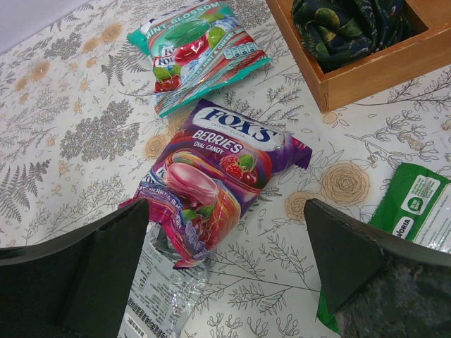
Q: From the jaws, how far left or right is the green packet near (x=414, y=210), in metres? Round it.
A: right by 0.13 metres
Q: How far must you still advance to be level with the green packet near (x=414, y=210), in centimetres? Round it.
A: about 2 centimetres
